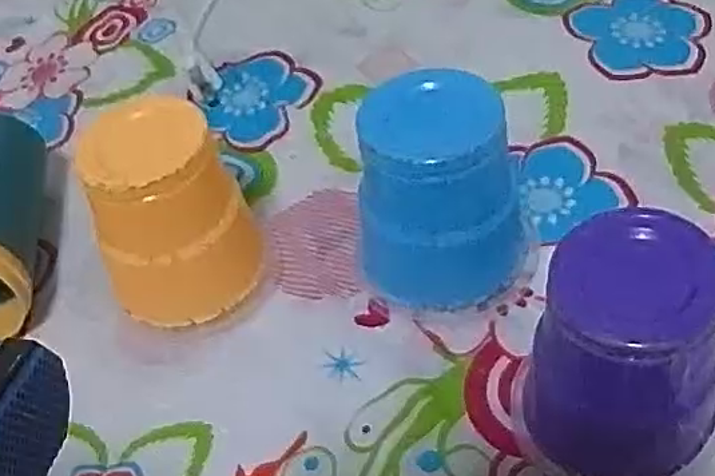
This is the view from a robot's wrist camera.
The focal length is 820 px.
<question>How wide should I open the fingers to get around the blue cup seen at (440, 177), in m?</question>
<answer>0.057 metres</answer>
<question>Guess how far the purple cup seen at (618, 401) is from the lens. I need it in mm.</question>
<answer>That's 222 millimetres.</answer>
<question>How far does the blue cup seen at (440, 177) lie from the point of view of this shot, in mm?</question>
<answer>Roughly 279 millimetres.</answer>
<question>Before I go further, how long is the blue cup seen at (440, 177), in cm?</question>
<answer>I'd put the blue cup seen at (440, 177) at 9.1 centimetres.</answer>
